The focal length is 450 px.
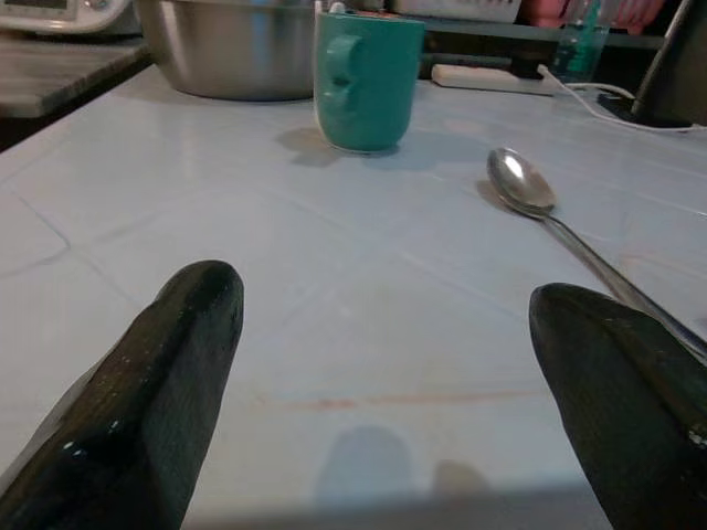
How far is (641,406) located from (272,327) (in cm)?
12.8

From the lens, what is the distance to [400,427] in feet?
0.448

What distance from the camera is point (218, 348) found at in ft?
0.281

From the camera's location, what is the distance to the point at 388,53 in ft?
0.996

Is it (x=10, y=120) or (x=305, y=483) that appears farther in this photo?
(x=10, y=120)

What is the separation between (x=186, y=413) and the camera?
70mm

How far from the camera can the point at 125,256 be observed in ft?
0.660

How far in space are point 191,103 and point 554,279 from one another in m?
0.401

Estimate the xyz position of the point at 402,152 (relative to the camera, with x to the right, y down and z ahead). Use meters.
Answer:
(0.035, -0.089, 0.364)

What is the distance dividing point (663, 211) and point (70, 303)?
0.351 meters

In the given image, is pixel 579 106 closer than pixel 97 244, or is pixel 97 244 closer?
pixel 97 244

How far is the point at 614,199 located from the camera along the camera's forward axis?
31.7 cm

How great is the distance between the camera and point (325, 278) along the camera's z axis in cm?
19.9

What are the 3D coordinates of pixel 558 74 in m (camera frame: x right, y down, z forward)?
(0.336, -0.316, 0.752)

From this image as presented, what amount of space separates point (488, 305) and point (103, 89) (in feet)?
1.896

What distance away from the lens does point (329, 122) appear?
0.329 metres

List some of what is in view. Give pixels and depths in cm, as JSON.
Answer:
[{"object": "mug", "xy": [367, 80], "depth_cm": 30.7}]
